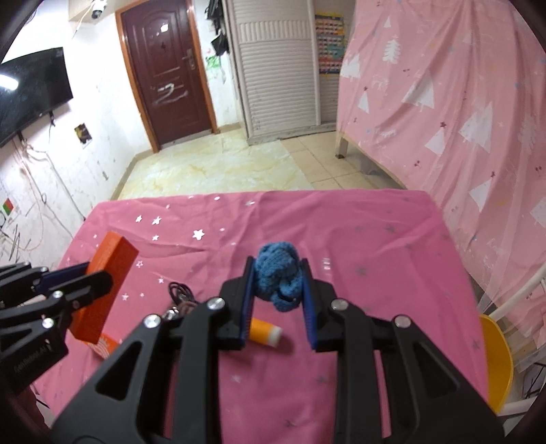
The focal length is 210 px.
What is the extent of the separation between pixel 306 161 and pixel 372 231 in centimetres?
159.4

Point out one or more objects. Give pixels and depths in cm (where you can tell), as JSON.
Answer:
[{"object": "yellow bin", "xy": [498, 354]}, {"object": "blue knitted ball", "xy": [279, 274], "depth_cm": 9.9}]

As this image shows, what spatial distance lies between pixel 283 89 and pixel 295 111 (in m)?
0.265

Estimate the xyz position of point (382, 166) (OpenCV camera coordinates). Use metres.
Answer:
(0.662, -0.306, 1.189)

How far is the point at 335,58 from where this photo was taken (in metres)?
1.607

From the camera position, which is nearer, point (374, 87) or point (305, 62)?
point (374, 87)

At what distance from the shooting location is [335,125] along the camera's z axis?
6.832ft

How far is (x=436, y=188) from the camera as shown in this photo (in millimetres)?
798

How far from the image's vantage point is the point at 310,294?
0.088m

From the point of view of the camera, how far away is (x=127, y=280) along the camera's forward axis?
0.188 metres

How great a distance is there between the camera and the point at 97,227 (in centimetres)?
25.9

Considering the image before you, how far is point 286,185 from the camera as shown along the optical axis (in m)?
1.511

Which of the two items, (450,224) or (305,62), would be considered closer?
(450,224)

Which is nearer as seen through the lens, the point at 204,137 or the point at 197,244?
the point at 197,244

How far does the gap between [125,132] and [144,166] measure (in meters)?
0.586

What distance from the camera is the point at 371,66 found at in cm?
97.6

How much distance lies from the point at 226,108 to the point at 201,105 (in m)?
0.311

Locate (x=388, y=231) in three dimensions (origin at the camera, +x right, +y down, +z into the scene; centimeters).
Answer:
(12.1, 1.7, 20.6)
